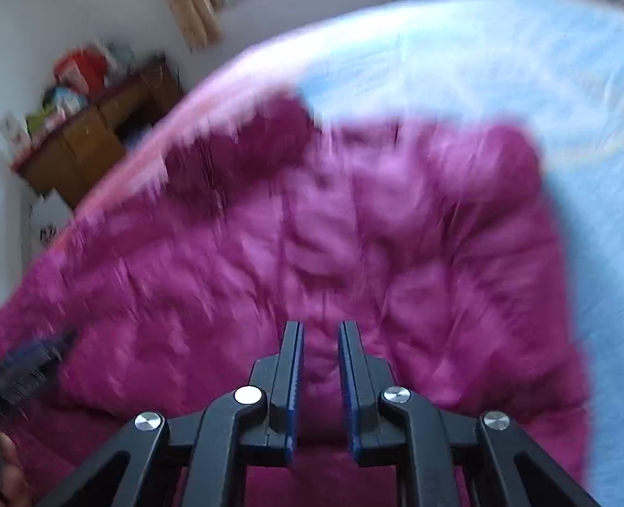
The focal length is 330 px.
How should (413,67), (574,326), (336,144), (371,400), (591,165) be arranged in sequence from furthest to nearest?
1. (413,67)
2. (336,144)
3. (591,165)
4. (574,326)
5. (371,400)

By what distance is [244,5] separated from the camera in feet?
5.020

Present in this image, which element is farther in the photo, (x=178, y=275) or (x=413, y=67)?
(x=413, y=67)

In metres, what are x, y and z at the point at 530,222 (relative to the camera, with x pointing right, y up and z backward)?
(0.092, 0.012, -0.117)

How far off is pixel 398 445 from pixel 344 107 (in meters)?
0.340

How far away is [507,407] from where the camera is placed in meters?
0.092

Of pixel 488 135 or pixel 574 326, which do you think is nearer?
pixel 574 326

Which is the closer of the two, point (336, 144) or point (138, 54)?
point (336, 144)

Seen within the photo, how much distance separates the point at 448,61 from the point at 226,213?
341 mm

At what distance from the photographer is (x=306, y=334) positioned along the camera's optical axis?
0.145 meters

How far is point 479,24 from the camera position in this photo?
460 millimetres

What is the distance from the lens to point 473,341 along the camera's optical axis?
10.8cm

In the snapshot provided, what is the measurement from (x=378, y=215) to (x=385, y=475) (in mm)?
130

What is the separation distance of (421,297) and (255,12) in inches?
81.26

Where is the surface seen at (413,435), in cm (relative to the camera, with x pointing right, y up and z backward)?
(2.2, -4.0, -6.2)

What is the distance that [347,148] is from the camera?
0.795 feet

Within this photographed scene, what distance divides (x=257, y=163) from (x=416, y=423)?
23.2 cm

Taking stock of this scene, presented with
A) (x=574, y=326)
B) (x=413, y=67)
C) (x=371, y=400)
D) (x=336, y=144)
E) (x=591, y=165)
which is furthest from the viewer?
(x=413, y=67)

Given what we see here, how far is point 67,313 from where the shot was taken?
22.1 cm

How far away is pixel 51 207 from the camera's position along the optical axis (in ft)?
4.434

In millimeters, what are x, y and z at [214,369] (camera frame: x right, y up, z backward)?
(-46, -54, -144)

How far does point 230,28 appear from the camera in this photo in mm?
1634

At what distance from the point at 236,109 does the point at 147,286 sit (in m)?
0.377
